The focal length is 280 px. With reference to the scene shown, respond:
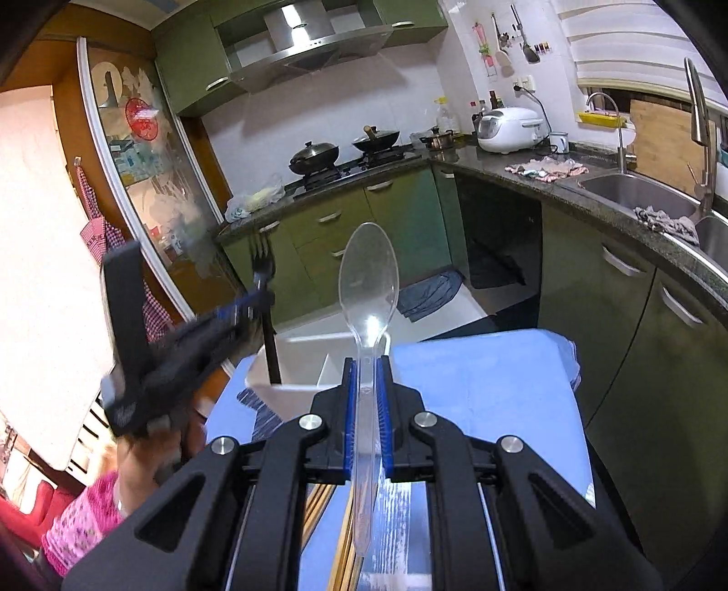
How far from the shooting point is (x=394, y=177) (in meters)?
1.42

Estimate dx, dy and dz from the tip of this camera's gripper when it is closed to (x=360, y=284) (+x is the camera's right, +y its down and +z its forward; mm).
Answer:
(-2, -45, 24)

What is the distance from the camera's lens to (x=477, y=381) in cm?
35.0

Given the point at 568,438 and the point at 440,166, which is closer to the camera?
the point at 568,438

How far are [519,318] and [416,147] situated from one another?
4.382 feet

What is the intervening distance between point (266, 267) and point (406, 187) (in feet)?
4.50

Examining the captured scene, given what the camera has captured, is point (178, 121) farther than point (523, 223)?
Yes

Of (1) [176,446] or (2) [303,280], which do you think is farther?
(2) [303,280]

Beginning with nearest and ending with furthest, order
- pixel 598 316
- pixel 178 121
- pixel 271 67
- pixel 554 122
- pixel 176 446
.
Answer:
pixel 176 446 → pixel 598 316 → pixel 554 122 → pixel 271 67 → pixel 178 121

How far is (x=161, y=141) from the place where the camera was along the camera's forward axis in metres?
1.04

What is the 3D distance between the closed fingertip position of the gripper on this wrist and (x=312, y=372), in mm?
185

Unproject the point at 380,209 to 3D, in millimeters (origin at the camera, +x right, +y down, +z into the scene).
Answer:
(105, -505, 1503)

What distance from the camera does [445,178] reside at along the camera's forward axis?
1280 millimetres

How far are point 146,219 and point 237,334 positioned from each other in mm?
1173

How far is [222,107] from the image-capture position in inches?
57.35

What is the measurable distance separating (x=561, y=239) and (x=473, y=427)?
60.5cm

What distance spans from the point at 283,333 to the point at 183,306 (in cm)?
90.2

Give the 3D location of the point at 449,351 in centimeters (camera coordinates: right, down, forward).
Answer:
(13.4, 7.9, 40.9)

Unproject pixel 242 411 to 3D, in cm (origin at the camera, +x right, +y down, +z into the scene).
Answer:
(-21.2, 19.8, 43.7)

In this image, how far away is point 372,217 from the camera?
5.003ft

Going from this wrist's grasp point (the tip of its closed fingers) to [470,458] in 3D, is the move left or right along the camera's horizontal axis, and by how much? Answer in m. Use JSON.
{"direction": "right", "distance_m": 0.028}

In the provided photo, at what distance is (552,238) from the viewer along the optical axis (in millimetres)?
652

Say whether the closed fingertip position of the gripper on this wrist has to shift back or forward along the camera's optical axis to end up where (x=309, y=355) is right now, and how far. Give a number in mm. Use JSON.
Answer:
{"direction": "forward", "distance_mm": 161}

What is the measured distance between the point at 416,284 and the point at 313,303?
0.69m

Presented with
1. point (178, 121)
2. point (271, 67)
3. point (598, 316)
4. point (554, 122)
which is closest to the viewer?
point (598, 316)

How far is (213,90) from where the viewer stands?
1107 millimetres

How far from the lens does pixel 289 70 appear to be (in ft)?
4.09
